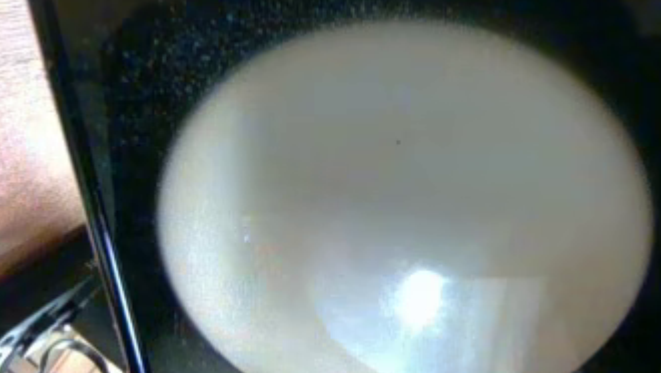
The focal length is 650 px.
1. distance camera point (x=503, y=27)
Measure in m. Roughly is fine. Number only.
0.06
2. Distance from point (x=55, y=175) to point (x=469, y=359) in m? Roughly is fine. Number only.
0.32
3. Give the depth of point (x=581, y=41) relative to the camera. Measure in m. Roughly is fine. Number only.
0.06
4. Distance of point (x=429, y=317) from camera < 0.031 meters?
No
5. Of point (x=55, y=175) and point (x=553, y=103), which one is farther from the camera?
point (x=55, y=175)
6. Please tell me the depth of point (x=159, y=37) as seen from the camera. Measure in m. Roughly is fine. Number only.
0.06
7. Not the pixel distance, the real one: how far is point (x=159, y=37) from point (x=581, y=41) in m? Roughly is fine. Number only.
0.04
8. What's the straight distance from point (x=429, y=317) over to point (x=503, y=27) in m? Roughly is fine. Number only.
0.03
